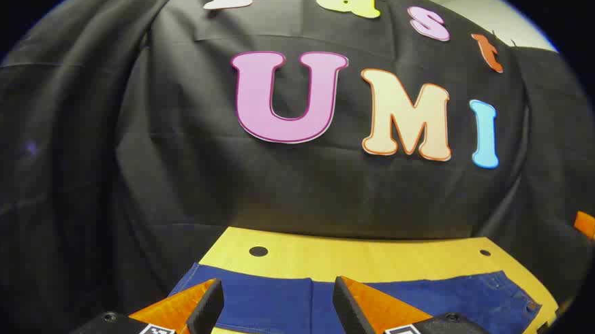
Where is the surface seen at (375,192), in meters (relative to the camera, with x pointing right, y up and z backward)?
(0.213, -0.075, -0.560)

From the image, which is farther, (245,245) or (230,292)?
(245,245)

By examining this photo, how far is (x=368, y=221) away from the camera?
57.3 centimetres

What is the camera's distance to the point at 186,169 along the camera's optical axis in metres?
0.527

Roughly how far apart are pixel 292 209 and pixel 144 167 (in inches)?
17.19

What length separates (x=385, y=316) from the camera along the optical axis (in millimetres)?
75

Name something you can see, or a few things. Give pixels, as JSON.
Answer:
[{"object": "yellow wooden tabletop", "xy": [364, 258]}]

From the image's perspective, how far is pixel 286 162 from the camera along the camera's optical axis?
538 mm

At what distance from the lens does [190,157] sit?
0.521 meters

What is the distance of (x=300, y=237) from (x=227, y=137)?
357 millimetres

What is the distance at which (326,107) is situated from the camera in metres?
0.513

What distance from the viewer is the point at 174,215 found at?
54.1cm

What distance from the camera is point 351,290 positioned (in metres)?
0.108

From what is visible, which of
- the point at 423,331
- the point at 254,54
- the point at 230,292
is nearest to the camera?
the point at 423,331

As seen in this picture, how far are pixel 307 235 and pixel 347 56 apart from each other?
1.851ft

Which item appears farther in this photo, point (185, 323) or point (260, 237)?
point (260, 237)

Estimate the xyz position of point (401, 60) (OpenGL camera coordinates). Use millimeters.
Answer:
(292, 347, -493)

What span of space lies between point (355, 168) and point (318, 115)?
17.7 cm
